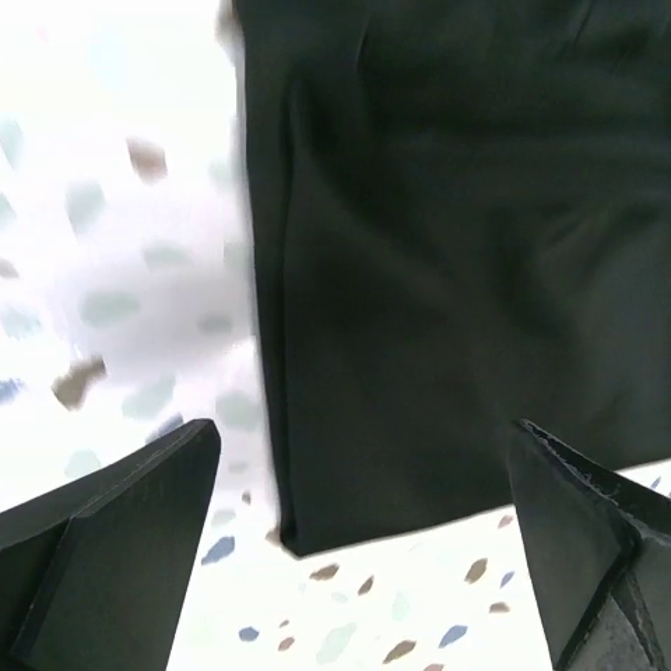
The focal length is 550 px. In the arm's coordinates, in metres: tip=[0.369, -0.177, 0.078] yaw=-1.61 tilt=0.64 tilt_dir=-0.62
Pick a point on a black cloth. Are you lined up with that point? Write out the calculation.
Black cloth: pixel (495, 185)
Going straight down, the gripper lands at: (303, 358)
Offset right in the picture ≈ 0.079 m
Offset up in the picture ≈ 0.061 m
Picture right, in the arm's axes = (cos(yaw), sin(yaw)) = (cos(-1.61), sin(-1.61)) = (-0.039, -0.999)
Picture up, in the arm's axes = (-sin(yaw), cos(yaw)) = (0.999, -0.039)
Move = offset right × picture right + offset up × picture up = 0.079 × (-0.039, -0.999) + 0.061 × (0.999, -0.039) = (0.058, -0.081) m
Goal = tip + move = (0.369, -0.177) + (0.058, -0.081) = (0.427, -0.258) m
Length of the move = √(0.058² + (-0.081)²) = 0.100 m
Lined up (within 0.02 m)? 0.100 ≥ 0.02, so no
